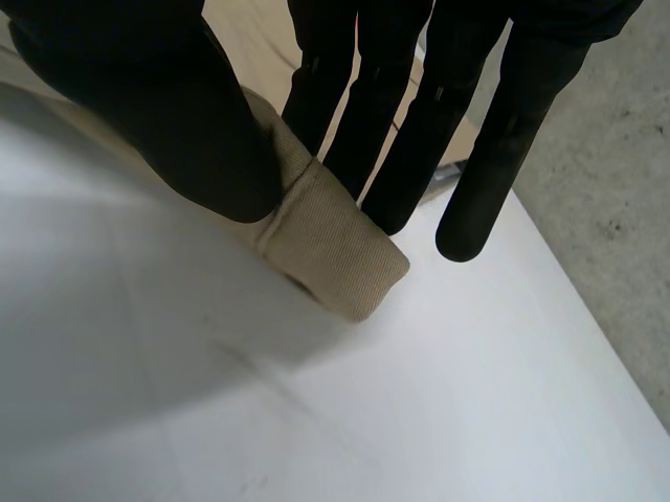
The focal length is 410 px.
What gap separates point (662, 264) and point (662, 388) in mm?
144

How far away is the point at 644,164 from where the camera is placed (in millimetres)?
467

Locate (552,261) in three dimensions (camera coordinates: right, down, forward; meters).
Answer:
(0.264, 0.017, 0.491)

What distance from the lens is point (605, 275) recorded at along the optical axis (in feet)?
1.63

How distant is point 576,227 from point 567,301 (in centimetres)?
11.1

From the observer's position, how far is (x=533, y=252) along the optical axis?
470 mm

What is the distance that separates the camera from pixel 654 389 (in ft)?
1.55

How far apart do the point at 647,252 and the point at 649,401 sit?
6.84 inches

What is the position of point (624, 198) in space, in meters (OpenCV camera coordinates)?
(0.345, -0.058, 0.481)

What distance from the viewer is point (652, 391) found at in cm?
47.4

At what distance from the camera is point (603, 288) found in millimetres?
500

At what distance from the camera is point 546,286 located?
0.45 metres

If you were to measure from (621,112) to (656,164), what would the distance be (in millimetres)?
74

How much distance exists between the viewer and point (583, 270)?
51.3cm

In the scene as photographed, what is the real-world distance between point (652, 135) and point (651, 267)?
150 mm

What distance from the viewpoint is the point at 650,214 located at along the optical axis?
0.46 meters

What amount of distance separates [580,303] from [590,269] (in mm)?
59

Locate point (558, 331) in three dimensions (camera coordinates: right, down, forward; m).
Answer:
(0.228, 0.084, 0.412)
